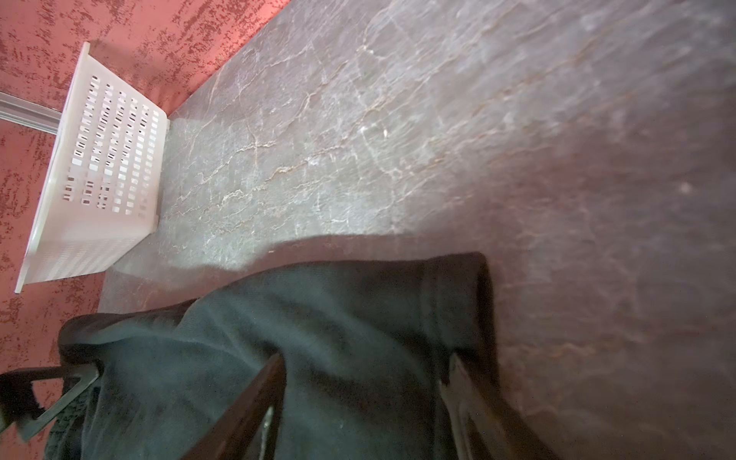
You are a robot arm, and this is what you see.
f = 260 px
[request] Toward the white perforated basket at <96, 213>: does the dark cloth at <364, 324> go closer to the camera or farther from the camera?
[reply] Farther.
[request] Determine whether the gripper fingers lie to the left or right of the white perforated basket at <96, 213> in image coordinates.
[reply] Right.
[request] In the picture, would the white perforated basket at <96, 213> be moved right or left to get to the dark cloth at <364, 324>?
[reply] Right.
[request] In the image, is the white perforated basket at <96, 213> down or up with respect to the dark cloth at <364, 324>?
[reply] Up.
